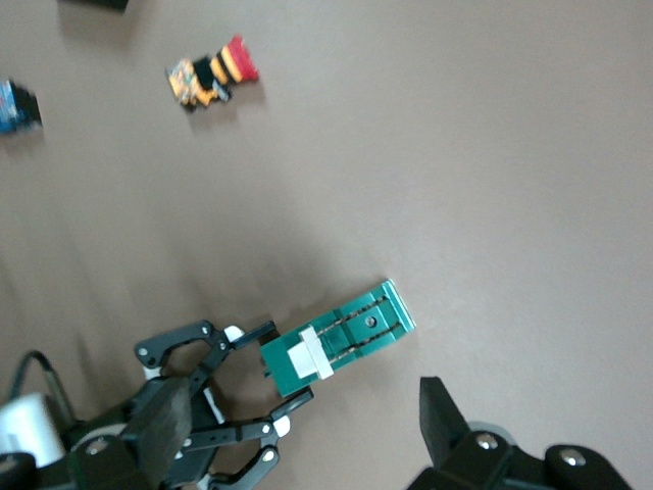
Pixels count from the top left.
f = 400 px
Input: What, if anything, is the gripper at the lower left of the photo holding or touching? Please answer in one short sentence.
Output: The gripper is in contact with a green rectangular object that has a white piece across it.
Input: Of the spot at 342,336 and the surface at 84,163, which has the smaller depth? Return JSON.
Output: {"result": "spot at 342,336"}
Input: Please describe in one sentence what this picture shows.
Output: The picture shows a black robotic gripper at a green rectangular object above a plain greyish surface, with a few small colourful items at the upper left and other black mechanical parts at the lower right.
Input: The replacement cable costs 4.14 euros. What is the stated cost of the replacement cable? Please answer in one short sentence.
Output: The replacement cable costs 4.14 euros.
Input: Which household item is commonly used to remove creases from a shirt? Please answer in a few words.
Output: A clothes iron
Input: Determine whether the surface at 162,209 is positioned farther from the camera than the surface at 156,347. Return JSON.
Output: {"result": true}
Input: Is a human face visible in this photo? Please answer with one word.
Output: No
